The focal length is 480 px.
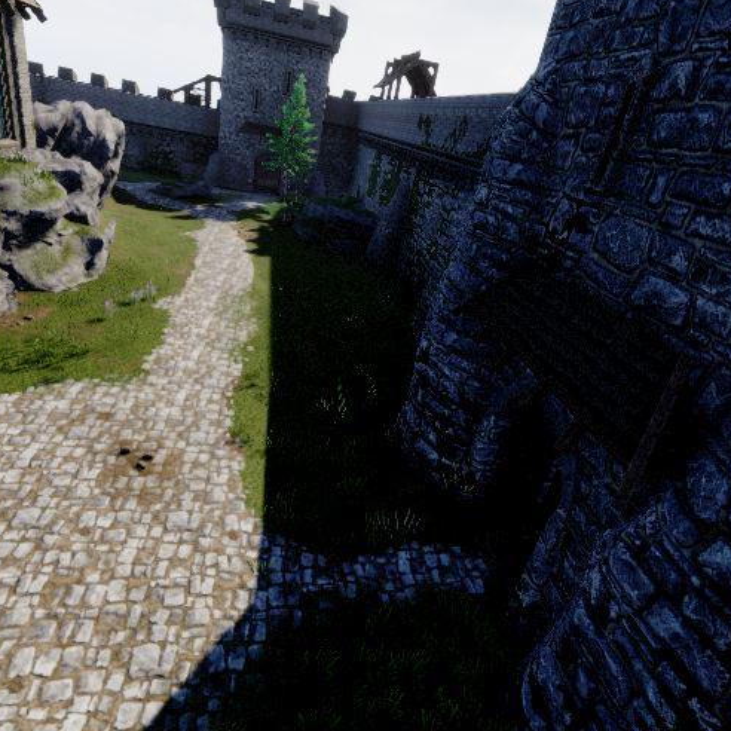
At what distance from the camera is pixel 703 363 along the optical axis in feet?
20.3

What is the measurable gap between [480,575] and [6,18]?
87.1ft

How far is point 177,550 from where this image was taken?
9.38 m

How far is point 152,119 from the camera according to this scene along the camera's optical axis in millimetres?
47327

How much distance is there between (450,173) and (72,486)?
20.7m

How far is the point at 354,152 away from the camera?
168 ft

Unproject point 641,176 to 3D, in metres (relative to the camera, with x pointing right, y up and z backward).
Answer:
(4.35, 3.01, -7.43)

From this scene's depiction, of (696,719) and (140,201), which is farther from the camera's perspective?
(140,201)

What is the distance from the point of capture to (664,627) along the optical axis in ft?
18.2

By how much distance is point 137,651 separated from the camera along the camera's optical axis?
304 inches

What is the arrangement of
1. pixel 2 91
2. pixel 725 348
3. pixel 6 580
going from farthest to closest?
pixel 2 91, pixel 6 580, pixel 725 348

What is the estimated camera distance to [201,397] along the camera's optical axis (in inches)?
551

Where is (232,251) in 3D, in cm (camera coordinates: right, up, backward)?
(-785, 675, -2784)

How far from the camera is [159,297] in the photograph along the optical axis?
1984cm

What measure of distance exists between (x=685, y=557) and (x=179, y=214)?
35546 mm

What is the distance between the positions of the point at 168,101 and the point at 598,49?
163 ft

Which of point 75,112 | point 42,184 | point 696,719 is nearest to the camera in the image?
point 696,719

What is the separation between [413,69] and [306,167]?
12.0m

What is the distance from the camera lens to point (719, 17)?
6267mm

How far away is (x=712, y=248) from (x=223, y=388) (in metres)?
12.5

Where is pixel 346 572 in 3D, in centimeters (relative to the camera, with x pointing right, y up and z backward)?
(-39, -429, -1002)

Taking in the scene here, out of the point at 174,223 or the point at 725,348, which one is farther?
the point at 174,223
